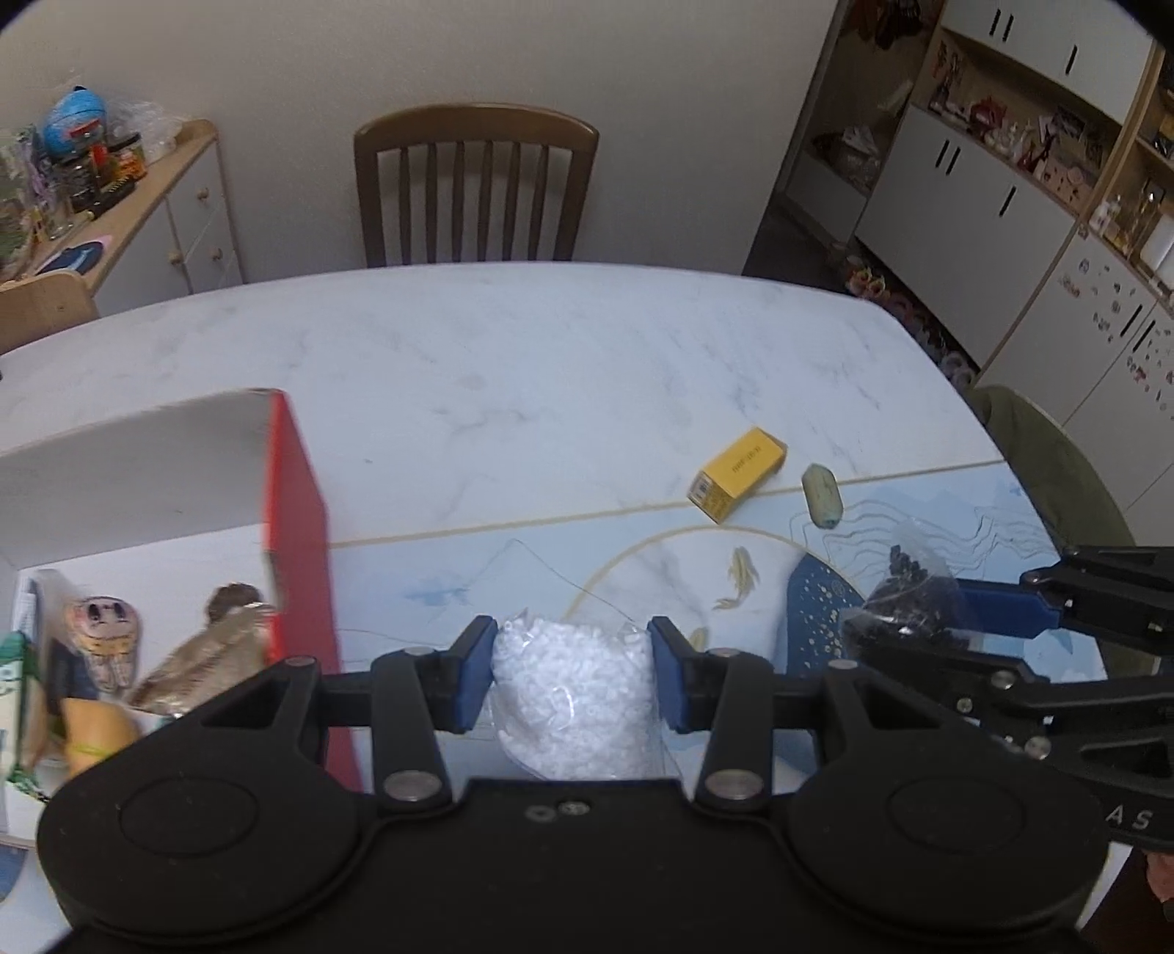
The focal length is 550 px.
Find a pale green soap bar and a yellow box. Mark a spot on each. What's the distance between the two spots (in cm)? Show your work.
Pale green soap bar: at (821, 488), depth ≈ 37.8 cm
Yellow box: at (756, 455), depth ≈ 36.4 cm
Gap in the image plane ≈ 6.2 cm
Depth gap = 37.8 − 36.4 = 1.4 cm
Total distance = √(gap in the image plane² + depth gap²) = √(6.2² + 1.4²) = 6.4 cm
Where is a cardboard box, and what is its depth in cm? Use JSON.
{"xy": [169, 505], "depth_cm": 26.5}
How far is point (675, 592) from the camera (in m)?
0.33
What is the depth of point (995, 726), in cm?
9.6
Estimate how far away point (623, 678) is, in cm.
13.1
